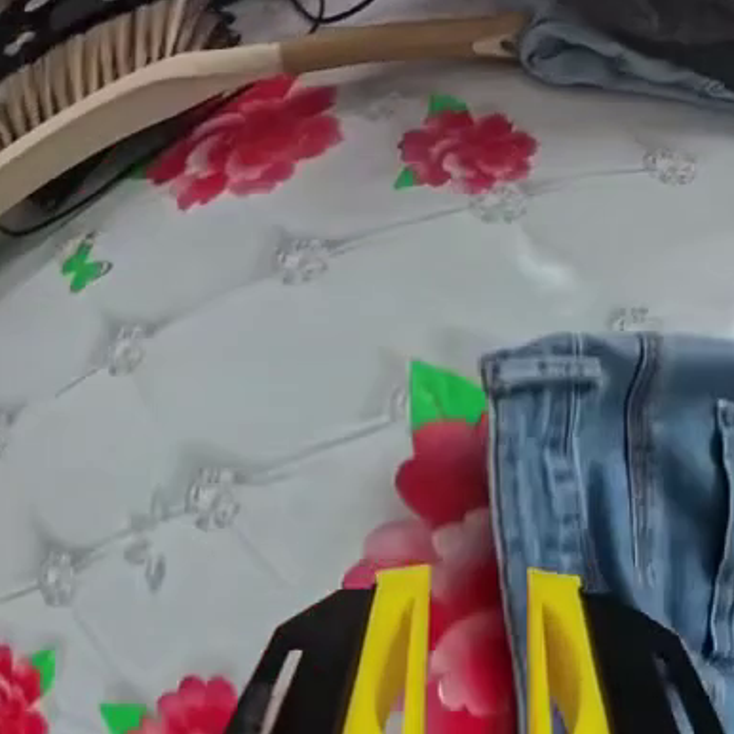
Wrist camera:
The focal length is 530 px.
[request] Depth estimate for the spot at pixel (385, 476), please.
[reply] 0.275 metres.
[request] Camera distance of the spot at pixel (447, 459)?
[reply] 0.272 metres.
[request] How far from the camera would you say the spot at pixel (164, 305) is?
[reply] 0.356 metres.
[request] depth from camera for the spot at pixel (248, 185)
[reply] 0.383 metres.
